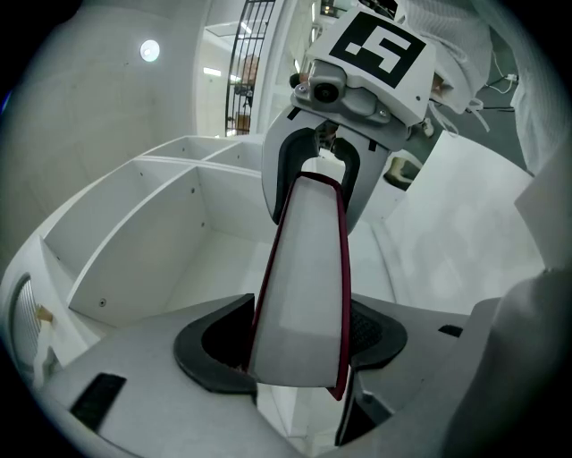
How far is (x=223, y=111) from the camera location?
123.58 inches

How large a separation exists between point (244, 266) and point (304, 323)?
0.36 metres

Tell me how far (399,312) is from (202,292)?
40.7 cm

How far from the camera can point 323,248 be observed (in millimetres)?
101

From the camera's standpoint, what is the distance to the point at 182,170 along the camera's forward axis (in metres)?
0.30

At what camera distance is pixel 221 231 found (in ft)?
1.47

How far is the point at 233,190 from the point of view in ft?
1.09

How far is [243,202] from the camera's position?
0.36 metres

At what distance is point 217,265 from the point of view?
36.9cm

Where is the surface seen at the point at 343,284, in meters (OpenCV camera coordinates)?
(0.037, 0.039, 0.087)

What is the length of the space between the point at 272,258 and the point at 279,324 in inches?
1.71

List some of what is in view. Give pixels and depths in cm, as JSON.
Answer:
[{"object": "book", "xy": [304, 286], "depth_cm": 8.4}]

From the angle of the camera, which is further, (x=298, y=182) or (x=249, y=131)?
(x=249, y=131)

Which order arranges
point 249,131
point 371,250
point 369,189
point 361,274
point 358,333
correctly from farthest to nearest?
point 249,131, point 371,250, point 361,274, point 369,189, point 358,333

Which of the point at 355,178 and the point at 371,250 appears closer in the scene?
the point at 355,178

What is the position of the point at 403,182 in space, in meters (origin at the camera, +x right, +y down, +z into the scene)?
(1.176, -0.472, 1.126)

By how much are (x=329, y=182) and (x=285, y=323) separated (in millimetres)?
129

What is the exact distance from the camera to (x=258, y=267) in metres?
0.40
